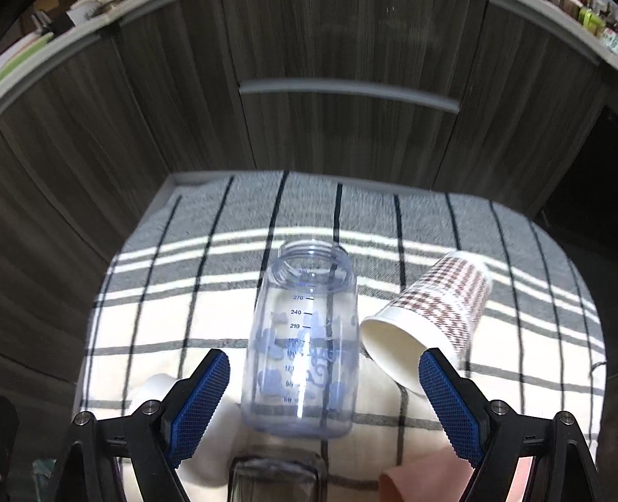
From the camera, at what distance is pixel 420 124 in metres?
0.632

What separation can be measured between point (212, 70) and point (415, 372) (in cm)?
80.6

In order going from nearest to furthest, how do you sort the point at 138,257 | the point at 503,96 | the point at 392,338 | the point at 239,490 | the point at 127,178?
the point at 239,490 → the point at 392,338 → the point at 138,257 → the point at 503,96 → the point at 127,178

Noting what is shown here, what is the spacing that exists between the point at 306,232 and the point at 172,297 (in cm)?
14.3

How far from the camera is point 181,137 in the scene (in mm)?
804

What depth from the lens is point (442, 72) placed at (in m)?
0.488

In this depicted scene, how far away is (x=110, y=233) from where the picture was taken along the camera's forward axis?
693 millimetres

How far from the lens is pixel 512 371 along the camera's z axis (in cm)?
16.6

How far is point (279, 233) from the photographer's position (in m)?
0.259

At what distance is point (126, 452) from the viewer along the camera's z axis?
0.166ft

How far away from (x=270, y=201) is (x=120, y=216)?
2.438 feet

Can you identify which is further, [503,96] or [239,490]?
[503,96]

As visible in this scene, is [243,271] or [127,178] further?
[127,178]

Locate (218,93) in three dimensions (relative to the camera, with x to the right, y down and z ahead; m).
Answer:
(-0.265, -0.465, 0.655)

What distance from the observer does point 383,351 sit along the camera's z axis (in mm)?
174

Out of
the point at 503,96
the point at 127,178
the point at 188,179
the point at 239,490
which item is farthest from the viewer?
the point at 188,179

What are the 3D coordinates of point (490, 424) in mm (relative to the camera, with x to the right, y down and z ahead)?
(56, 52, 55)

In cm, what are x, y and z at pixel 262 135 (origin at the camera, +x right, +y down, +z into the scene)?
(-14.7, -36.0, 77.4)

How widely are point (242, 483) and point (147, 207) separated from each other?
99.9 centimetres

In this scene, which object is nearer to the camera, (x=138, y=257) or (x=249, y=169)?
(x=138, y=257)

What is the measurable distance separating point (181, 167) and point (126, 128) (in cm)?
29.6

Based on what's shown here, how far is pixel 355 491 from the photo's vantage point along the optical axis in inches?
5.18

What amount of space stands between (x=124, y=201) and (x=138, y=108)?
1.067ft
